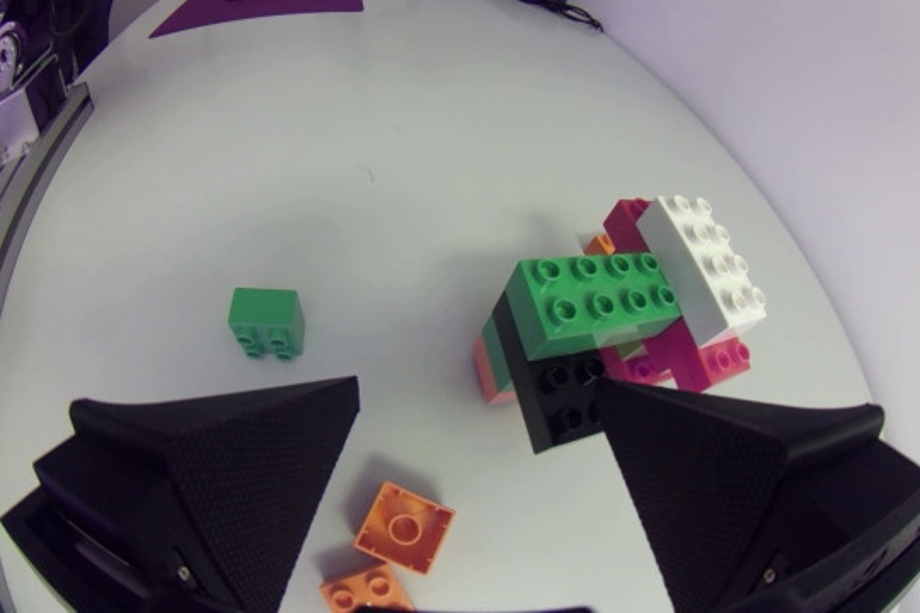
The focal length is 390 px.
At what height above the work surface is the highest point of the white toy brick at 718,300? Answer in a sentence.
It reaches 11.0 centimeters.
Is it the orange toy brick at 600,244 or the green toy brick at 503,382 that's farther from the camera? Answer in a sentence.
The orange toy brick is the more distant one.
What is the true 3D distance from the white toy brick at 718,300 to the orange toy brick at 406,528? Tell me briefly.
Looks like 14.8 centimeters.
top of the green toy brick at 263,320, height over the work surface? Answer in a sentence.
Its top is 3.2 centimeters up.
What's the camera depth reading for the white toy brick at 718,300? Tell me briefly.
12.3 centimeters or so.
